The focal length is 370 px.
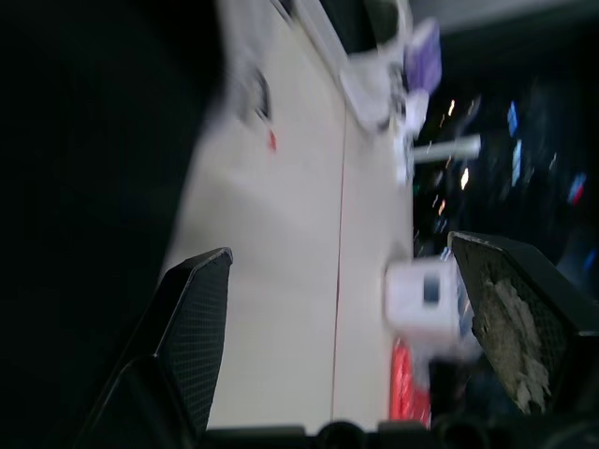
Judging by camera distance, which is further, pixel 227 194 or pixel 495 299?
pixel 227 194

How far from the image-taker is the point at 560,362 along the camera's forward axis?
0.061 metres

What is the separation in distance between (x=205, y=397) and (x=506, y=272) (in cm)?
6.7

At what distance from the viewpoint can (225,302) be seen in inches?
3.96

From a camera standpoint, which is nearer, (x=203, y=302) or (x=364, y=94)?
(x=203, y=302)

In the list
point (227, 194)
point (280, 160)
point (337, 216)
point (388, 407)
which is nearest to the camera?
point (227, 194)

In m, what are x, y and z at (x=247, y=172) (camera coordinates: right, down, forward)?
(-0.030, -0.030, 0.212)

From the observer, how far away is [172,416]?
63 millimetres

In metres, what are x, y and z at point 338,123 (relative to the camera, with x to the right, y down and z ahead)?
(0.037, -0.098, 0.351)

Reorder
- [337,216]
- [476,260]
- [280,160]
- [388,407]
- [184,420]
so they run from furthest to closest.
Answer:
[388,407], [337,216], [280,160], [476,260], [184,420]

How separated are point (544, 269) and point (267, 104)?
0.193m

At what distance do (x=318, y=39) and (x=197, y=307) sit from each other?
292 millimetres

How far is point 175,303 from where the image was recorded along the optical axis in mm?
69

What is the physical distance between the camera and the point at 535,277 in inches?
2.66

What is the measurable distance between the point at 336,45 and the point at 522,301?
0.305 m

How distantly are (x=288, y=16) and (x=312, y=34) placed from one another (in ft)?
0.130

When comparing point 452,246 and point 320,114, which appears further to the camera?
point 320,114

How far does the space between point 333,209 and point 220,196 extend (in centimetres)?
16.4

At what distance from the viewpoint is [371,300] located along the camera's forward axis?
1.381 feet

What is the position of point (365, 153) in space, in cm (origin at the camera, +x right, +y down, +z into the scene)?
(7.7, -8.3, 42.8)

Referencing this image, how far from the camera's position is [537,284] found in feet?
0.216

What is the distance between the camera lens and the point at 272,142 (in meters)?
0.240

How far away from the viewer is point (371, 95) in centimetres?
38.9
